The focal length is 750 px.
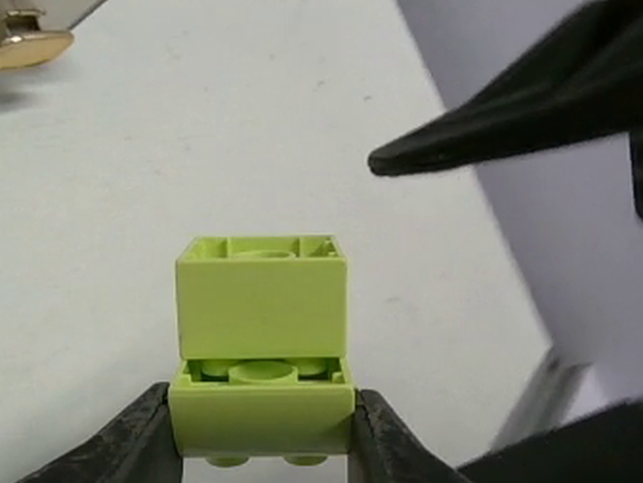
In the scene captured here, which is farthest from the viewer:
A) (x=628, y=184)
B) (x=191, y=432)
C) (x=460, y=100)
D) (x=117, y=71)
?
(x=460, y=100)

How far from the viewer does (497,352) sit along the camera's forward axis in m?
0.631

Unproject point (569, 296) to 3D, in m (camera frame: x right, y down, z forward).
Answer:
(0.252, 0.057, 0.768)

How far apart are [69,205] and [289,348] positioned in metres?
0.224

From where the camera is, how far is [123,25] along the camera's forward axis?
0.405 metres

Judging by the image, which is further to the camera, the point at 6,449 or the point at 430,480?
the point at 6,449

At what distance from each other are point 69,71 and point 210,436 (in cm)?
27.8

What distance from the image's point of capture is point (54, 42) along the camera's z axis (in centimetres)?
30.5

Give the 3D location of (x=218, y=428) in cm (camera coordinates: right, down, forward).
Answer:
(-1.8, 3.3, 13.0)

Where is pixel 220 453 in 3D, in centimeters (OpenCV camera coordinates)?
(-1.9, 3.9, 13.4)

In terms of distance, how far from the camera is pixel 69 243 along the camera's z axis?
1.073 feet

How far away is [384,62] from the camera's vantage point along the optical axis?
643mm

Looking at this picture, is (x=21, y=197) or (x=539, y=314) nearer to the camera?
(x=21, y=197)

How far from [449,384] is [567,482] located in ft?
1.240

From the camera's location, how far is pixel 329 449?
135mm

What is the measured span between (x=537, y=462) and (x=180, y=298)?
10.5 cm

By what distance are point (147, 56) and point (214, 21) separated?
0.246ft

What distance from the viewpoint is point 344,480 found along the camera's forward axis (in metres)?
0.417

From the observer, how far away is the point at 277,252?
0.527 feet

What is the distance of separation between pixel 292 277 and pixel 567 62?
88 millimetres

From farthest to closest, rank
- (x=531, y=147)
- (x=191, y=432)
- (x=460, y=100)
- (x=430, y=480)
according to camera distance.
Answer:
(x=460, y=100)
(x=531, y=147)
(x=191, y=432)
(x=430, y=480)

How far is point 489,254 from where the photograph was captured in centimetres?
68.6

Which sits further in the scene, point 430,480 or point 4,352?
point 4,352
